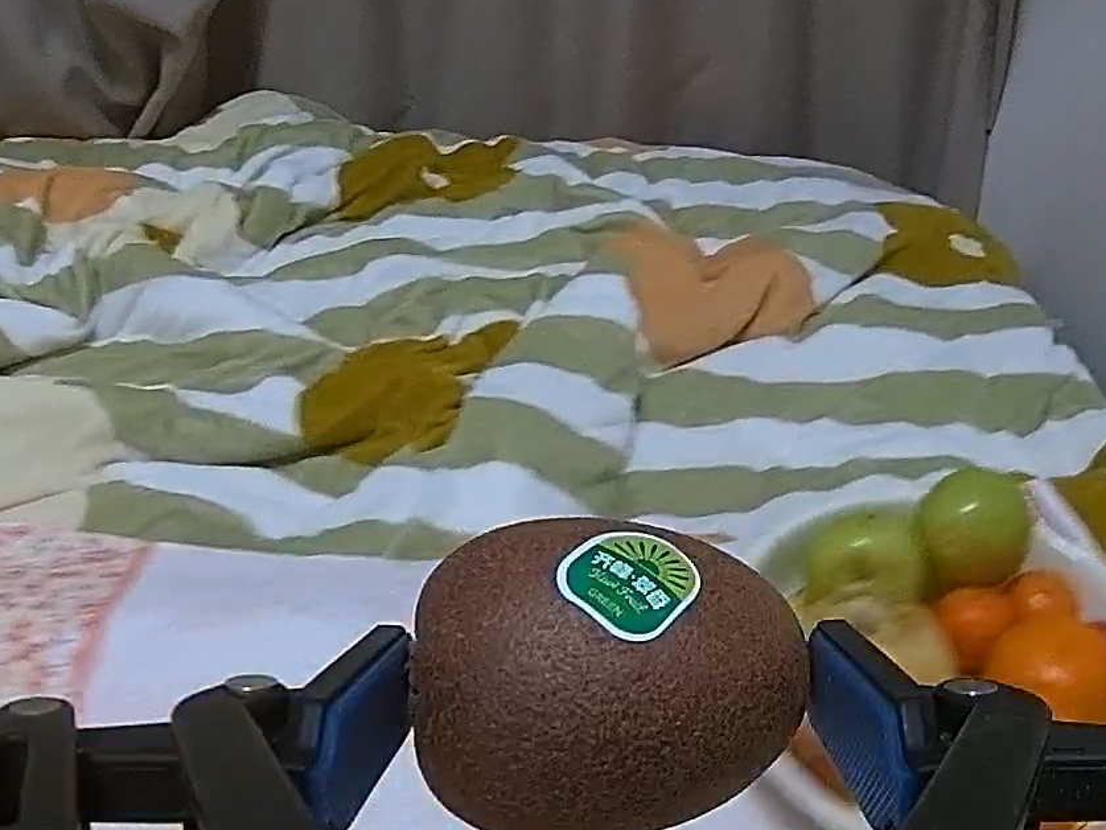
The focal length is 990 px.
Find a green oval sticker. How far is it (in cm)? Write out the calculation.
Position in the image: (629, 582)
Endpoints: (580, 544), (678, 616)
Size in pixels = √((678 - 580)² + (616 - 544)²) = 122 px
True size ≈ 1.8 cm
Depth = focal length · true size / size in pixels = 990 · 1.8 / 122 = 14.6 cm
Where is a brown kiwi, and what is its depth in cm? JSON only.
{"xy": [556, 731], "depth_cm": 12.7}
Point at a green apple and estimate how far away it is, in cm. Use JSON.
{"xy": [975, 516], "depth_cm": 39.9}
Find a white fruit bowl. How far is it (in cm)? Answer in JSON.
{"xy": [1063, 546], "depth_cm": 42.6}
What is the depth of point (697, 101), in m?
1.475
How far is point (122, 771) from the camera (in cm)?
8.9
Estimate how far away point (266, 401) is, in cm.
79.2
